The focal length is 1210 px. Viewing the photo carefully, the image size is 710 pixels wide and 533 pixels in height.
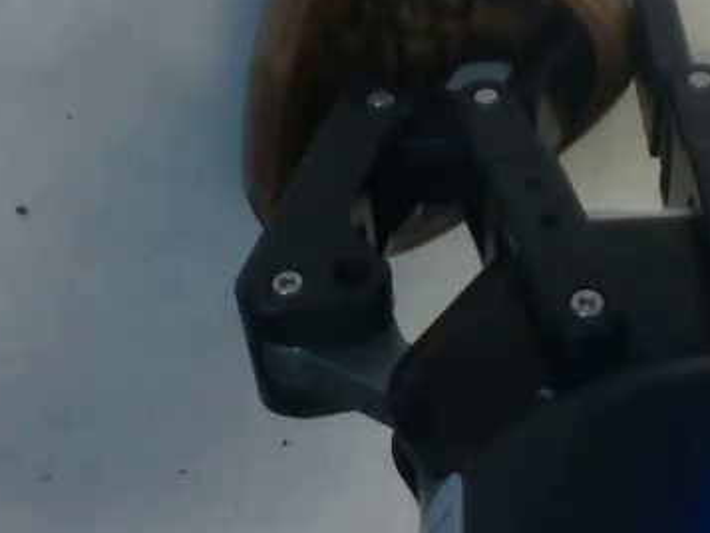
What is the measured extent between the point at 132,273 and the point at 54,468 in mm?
74

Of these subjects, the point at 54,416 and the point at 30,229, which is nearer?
the point at 30,229

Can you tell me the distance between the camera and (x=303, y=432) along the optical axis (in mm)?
338

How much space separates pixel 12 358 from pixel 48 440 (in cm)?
2.9

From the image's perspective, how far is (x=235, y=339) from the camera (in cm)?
31.8

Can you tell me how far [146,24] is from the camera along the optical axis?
0.265 metres

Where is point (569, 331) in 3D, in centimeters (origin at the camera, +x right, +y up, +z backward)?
(2.4, -0.7, -13.4)

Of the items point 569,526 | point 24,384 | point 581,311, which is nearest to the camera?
point 569,526

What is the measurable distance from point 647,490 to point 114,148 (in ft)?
0.649

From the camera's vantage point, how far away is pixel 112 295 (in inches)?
12.26

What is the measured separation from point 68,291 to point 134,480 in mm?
68

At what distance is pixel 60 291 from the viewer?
311mm

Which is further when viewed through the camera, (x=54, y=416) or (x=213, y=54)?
(x=54, y=416)

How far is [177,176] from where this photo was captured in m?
0.289

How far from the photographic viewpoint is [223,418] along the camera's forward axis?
1.102 ft

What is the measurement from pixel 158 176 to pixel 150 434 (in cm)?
8.5

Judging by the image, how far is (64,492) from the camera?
0.355 metres

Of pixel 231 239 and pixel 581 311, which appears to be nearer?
pixel 581 311

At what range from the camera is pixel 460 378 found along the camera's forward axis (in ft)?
0.465

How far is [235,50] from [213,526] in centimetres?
15.5

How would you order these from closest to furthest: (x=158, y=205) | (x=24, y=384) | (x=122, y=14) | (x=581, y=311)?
(x=581, y=311) → (x=122, y=14) → (x=158, y=205) → (x=24, y=384)

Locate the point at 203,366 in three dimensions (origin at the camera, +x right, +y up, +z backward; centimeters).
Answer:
(-4.0, -2.6, -32.5)

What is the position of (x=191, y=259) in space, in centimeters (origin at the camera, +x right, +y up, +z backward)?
(-4.0, 0.2, -30.4)
